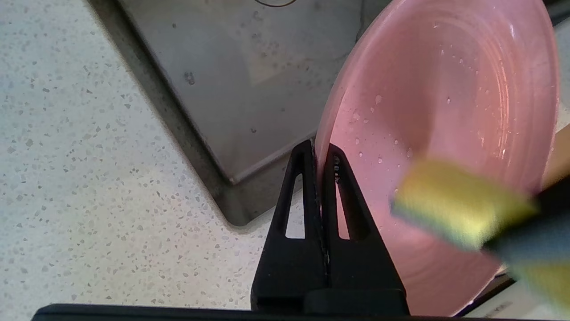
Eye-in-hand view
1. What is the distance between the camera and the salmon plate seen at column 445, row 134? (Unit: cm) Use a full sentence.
The camera sees the salmon plate seen at column 445, row 134 at a depth of 18.2 cm.
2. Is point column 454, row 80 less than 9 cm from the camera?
No.
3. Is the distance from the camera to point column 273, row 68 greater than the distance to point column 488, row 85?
Yes.
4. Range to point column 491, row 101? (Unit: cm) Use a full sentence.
The camera is separated from point column 491, row 101 by 18.7 cm.
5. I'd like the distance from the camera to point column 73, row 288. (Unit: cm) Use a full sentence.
From the viewpoint of this photo, point column 73, row 288 is 21.3 cm away.
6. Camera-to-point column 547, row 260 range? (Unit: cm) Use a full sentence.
From the viewpoint of this photo, point column 547, row 260 is 12.5 cm away.
